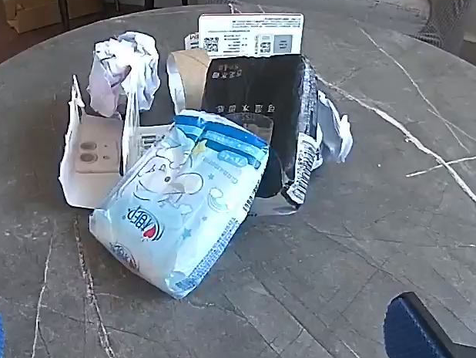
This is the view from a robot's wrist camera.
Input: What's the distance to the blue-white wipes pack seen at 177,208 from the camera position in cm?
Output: 19.1
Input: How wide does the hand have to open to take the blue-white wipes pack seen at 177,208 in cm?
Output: 7.6
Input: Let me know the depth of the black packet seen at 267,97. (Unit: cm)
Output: 21.5
